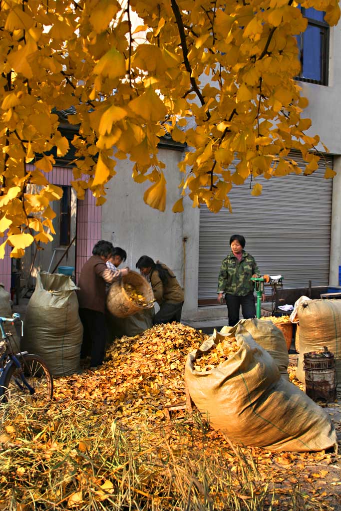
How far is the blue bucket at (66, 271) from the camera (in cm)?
723.8
